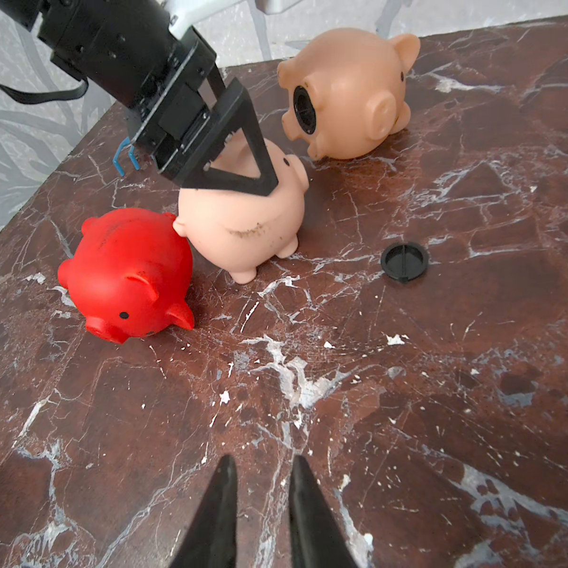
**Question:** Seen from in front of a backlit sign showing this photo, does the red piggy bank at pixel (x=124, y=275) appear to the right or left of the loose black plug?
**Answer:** left

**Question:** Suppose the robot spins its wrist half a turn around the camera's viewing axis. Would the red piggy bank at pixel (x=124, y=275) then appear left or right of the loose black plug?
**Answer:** right

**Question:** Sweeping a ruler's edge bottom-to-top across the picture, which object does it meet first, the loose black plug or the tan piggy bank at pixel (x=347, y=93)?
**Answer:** the loose black plug

